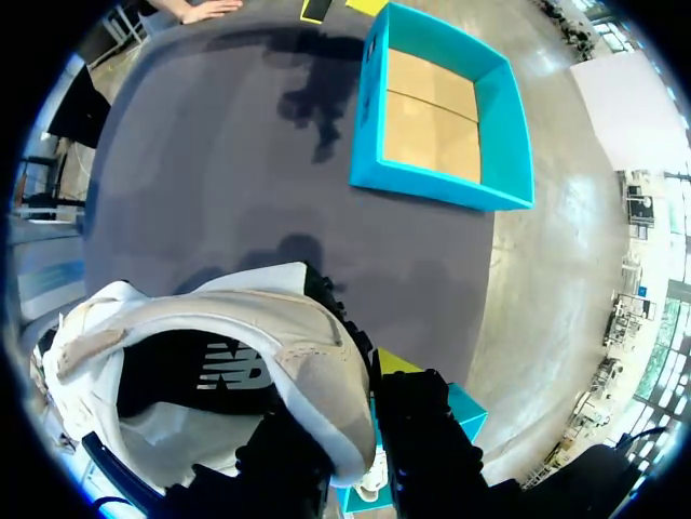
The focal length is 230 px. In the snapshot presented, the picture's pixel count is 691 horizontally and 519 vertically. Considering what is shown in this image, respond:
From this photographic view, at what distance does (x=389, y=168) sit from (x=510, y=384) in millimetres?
2617

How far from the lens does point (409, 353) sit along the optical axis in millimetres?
437

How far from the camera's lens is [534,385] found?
6.680 ft

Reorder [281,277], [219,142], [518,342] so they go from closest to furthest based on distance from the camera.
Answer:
[281,277] < [219,142] < [518,342]

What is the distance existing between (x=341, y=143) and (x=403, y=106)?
0.505 feet

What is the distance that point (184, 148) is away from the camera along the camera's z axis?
0.273 meters

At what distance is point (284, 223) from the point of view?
0.344 meters

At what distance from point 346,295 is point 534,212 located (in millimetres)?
2032

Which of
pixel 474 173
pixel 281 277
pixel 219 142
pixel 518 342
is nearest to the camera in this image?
pixel 281 277

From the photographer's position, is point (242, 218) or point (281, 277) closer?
point (281, 277)

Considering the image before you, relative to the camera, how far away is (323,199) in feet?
1.162

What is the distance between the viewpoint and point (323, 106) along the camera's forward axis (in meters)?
0.328

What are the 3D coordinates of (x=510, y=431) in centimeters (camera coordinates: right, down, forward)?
(222.6, 247.2, 214.2)

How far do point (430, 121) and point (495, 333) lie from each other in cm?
175.5

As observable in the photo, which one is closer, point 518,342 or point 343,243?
point 343,243

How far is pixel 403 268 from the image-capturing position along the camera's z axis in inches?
15.99

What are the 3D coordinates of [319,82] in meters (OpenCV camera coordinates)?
(-0.078, -0.341, 0.317)

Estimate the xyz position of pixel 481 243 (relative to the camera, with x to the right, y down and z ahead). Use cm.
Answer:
(26.3, -4.8, 44.8)

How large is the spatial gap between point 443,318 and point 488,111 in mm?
478

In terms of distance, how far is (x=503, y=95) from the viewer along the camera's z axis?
1.010ft

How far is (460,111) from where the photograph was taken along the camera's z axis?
0.388 m

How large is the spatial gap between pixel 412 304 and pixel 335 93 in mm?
426

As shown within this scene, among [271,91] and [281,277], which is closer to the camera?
[281,277]
